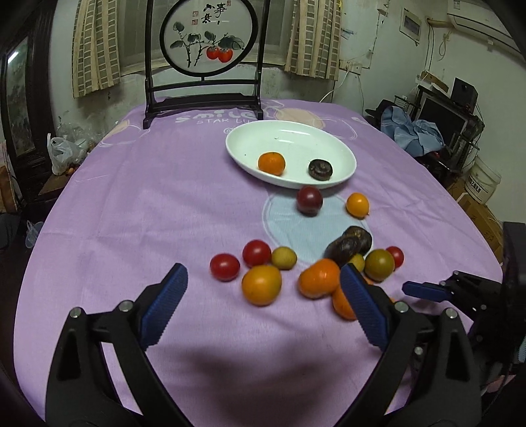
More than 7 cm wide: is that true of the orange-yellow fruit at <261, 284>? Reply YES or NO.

NO.

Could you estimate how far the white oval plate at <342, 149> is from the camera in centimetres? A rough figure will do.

40

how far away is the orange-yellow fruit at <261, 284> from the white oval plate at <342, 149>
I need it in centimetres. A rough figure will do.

35

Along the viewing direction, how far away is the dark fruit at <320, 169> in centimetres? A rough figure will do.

33

